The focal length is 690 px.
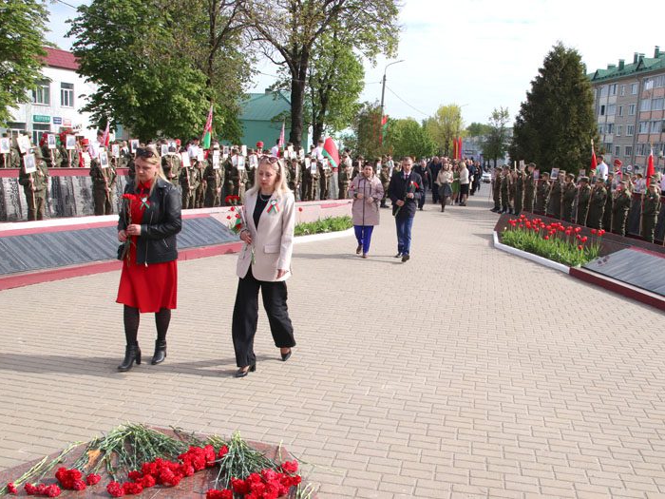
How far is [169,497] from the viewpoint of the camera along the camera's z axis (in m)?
3.46

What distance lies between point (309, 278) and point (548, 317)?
3.80m

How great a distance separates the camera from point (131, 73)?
27383mm

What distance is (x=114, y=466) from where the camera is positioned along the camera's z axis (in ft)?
12.3

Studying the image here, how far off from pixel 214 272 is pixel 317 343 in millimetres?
4271

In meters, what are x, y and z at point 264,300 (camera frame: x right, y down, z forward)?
(-0.61, 0.46, 6.20)

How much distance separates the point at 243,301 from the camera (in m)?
5.96

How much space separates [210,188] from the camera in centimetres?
1807

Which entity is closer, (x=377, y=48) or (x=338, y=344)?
(x=338, y=344)

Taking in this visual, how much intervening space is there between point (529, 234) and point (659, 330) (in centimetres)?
737

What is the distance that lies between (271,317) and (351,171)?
19.4m

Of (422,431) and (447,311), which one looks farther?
(447,311)

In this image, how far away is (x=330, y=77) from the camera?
4526cm

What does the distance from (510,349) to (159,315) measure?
12.0 ft

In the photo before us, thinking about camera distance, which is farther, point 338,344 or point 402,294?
point 402,294

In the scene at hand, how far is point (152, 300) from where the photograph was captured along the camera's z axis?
5915 millimetres

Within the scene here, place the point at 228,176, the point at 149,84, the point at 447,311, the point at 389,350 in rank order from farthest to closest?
the point at 149,84 > the point at 228,176 > the point at 447,311 > the point at 389,350

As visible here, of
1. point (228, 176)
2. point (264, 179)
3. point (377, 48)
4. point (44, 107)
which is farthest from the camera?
point (44, 107)

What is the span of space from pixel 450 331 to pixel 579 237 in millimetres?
6992

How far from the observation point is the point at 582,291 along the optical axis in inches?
430

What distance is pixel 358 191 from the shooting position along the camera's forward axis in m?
13.0

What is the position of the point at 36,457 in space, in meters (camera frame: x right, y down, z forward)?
(-1.82, 1.28, 4.22)

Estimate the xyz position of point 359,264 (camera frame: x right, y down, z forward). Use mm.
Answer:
(488, 275, 12538)
